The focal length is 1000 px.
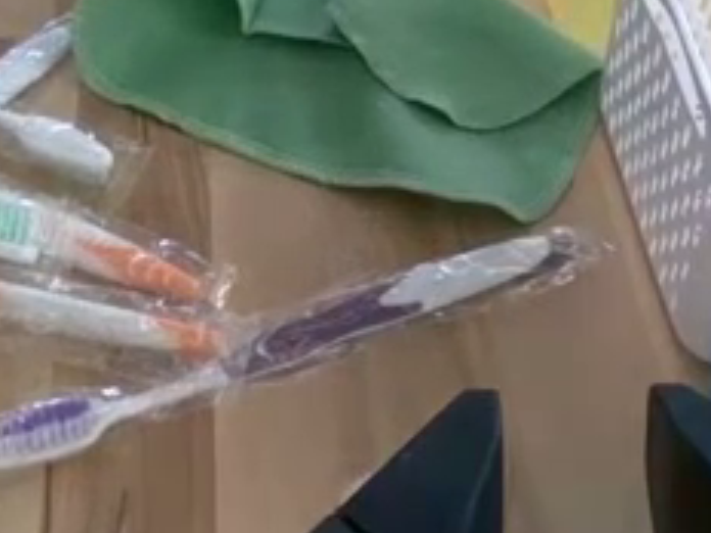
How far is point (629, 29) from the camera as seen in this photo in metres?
0.310

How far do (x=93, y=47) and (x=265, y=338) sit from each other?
0.128 m

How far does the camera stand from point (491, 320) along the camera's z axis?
1.002 ft

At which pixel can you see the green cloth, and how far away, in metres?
(353, 50), 0.365 metres

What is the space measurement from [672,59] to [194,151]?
0.159 meters

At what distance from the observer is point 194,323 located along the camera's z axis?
0.297 meters

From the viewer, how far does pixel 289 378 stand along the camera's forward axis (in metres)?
0.291

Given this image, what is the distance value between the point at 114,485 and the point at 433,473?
204 millimetres

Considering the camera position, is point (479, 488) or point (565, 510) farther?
point (565, 510)

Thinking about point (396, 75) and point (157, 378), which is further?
point (396, 75)

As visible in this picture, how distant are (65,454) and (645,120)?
0.638 feet

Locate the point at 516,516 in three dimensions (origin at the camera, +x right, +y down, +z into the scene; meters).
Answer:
(0.044, 0.068, 0.268)

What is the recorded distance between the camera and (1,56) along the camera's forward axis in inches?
14.34

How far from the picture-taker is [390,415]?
0.935ft

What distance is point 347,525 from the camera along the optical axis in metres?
0.073

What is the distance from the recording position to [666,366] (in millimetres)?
297

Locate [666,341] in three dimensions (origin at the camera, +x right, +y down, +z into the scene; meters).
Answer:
(0.098, 0.024, 0.302)

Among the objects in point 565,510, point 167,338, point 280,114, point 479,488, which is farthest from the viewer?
point 280,114
